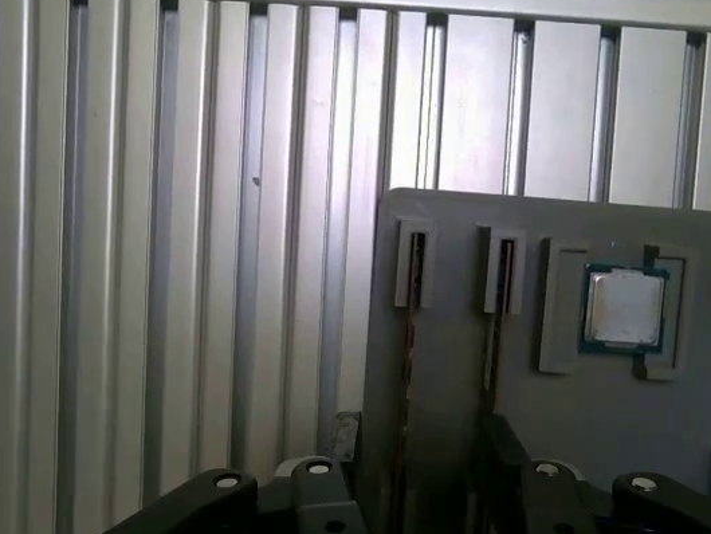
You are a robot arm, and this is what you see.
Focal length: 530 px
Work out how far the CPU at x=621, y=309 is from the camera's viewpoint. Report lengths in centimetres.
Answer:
21.7
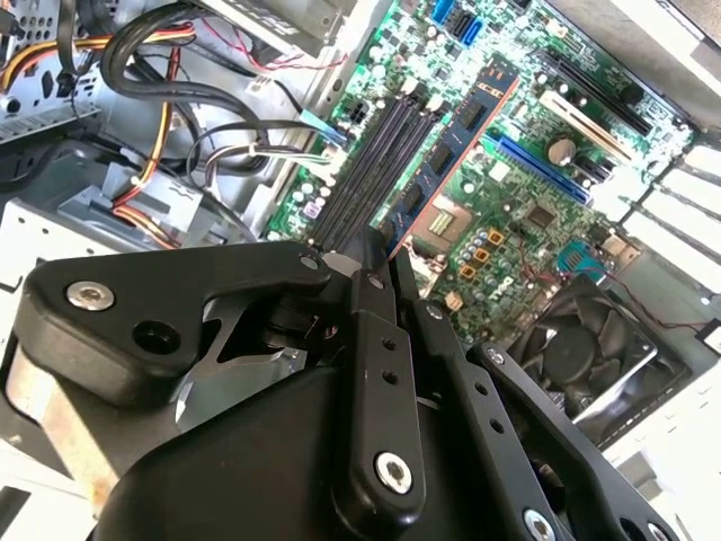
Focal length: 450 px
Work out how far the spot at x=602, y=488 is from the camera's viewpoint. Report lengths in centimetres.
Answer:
8.3
